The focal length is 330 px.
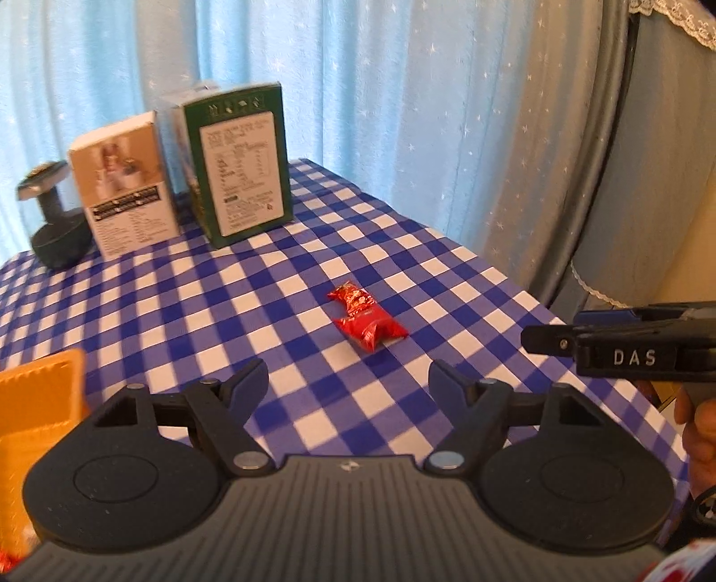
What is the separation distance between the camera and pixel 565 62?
69.3cm

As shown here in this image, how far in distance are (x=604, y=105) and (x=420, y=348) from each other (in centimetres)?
108.5

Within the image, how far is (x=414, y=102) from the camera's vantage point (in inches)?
28.21

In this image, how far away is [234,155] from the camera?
0.373m

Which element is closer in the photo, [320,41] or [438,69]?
[320,41]

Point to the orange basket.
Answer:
(40, 403)

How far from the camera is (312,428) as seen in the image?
0.252m

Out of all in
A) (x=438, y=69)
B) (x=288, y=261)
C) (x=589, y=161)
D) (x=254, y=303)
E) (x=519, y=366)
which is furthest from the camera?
(x=589, y=161)

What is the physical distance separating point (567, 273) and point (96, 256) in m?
1.434

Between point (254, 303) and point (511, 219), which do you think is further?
point (511, 219)

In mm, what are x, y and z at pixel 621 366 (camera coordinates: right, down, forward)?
(123, 38, 110)

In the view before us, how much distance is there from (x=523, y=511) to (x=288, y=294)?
1.121 feet

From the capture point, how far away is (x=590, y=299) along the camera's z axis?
3.217 ft

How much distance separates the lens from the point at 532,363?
29.5cm

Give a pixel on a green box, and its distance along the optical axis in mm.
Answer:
(237, 166), 385 mm

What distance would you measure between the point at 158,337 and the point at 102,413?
10.99 inches

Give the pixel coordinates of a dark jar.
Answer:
(56, 220)

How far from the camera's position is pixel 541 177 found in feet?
3.151

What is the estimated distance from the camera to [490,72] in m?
0.715

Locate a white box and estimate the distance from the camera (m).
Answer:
[123,184], 0.375 m

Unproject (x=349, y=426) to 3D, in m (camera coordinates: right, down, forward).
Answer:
(0.000, 0.116, 0.254)

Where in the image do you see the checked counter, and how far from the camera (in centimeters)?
(179, 305), 35.0 centimeters

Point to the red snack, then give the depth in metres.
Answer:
(368, 323), 0.295 metres
